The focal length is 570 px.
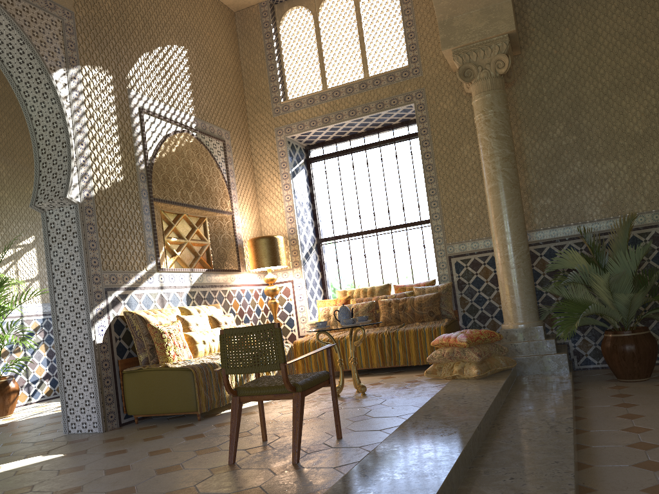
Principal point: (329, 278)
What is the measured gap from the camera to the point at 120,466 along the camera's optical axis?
5541 mm

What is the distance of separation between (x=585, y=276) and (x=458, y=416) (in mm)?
3782

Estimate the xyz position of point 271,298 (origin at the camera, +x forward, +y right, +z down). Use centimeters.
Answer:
(1132, -114, 40)

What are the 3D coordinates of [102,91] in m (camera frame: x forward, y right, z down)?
(8.45, -3.37, -2.78)

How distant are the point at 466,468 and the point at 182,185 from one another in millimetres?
7190

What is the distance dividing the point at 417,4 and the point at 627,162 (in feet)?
16.0

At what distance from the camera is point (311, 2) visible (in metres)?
12.1

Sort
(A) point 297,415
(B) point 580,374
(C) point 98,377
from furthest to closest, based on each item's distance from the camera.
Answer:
1. (B) point 580,374
2. (C) point 98,377
3. (A) point 297,415

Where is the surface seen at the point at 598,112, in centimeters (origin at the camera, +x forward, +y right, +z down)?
(976, 460, -284)

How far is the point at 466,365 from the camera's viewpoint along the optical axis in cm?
823

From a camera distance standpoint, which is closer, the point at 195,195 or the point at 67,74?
the point at 67,74

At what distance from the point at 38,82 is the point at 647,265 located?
968 centimetres

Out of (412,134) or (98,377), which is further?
(412,134)

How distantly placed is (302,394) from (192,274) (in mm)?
5378

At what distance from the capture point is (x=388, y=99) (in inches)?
441

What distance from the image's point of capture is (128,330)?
8273 millimetres

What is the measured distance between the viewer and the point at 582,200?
9.86m

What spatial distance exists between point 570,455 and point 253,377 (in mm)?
5075

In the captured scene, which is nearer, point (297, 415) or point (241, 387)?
point (297, 415)

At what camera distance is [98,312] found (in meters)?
7.79

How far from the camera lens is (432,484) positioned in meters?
3.89

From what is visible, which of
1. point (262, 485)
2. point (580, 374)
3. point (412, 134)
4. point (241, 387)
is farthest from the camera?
point (412, 134)

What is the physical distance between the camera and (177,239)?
32.9 feet
